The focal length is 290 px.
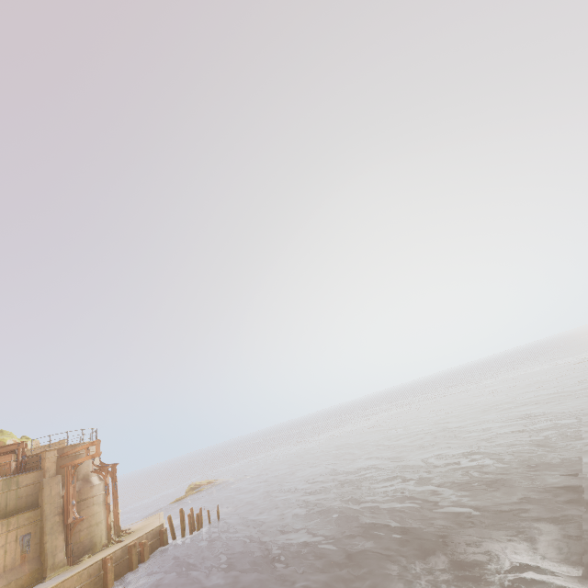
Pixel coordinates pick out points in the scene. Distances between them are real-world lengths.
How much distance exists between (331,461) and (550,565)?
107 feet

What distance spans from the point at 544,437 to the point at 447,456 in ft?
23.1

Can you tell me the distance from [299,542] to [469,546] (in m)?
9.77

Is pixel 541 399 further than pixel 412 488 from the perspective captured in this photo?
Yes

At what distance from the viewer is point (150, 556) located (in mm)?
20266

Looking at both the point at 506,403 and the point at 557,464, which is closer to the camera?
the point at 557,464

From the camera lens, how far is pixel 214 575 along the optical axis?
16.6m

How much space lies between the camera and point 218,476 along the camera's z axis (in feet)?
210

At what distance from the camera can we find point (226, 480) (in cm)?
4984

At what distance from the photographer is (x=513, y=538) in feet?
37.6

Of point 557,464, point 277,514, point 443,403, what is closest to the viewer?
point 557,464

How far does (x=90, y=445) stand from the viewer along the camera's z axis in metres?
19.8

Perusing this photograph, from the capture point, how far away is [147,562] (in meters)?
19.5

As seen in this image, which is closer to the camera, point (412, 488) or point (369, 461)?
point (412, 488)

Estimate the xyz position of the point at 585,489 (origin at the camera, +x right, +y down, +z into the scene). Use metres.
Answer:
(13.14, 8.79, 13.24)

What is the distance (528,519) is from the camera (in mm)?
12359

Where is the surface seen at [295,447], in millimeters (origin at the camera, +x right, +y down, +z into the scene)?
(333, 37164, 71000)

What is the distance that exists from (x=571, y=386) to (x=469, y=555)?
38.6 metres

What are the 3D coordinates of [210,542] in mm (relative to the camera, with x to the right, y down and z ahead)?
(-6341, 18953, 22422)

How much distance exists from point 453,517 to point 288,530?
10973 mm

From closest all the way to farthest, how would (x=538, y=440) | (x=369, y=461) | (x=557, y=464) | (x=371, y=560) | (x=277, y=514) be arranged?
(x=371, y=560)
(x=557, y=464)
(x=538, y=440)
(x=277, y=514)
(x=369, y=461)

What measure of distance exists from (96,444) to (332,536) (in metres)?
16.1

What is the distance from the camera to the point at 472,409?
4416 centimetres
